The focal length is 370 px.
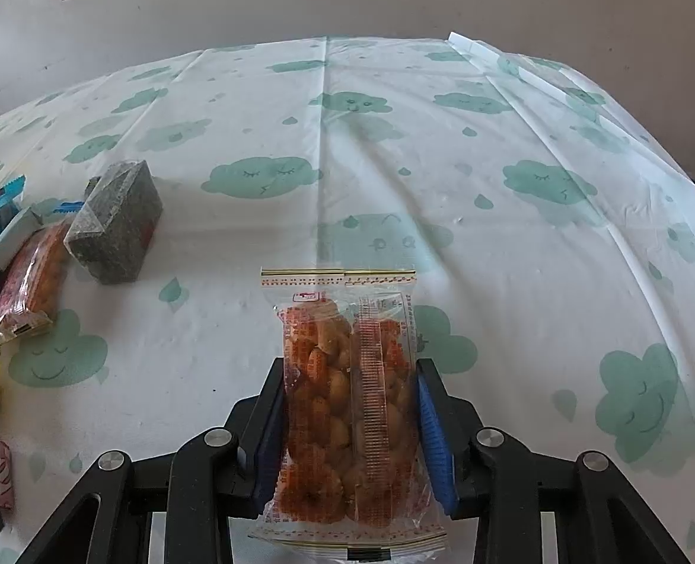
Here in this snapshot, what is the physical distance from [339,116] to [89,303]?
0.213 meters

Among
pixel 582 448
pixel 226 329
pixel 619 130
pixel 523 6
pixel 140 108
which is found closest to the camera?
pixel 582 448

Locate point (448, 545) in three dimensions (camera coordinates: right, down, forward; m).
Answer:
(0.032, 0.084, 0.091)

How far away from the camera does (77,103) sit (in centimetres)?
35.0

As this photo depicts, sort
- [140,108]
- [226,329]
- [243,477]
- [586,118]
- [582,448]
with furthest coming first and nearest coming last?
1. [140,108]
2. [586,118]
3. [226,329]
4. [582,448]
5. [243,477]

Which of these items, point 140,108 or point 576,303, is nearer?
point 576,303

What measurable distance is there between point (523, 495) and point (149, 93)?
0.448m

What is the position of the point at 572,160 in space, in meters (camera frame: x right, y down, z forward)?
(0.170, -0.091, 0.228)

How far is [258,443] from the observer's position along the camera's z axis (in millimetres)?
78

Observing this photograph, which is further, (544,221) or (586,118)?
(586,118)

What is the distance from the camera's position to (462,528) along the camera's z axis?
9.5 centimetres

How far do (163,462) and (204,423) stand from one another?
0.154 ft

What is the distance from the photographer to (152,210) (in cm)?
17.8

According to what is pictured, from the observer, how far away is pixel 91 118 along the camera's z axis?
0.307 meters

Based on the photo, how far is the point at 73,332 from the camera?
0.461 feet

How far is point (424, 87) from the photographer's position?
0.985ft

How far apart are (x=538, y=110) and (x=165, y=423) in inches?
14.39

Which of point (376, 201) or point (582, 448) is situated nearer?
point (582, 448)

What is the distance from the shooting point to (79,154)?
0.822 feet

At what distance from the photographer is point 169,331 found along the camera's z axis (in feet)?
0.468

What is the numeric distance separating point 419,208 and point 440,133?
91 millimetres

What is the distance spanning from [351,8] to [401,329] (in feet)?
3.614

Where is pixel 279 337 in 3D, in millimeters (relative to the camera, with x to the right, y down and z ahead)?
(-27, 22, 141)
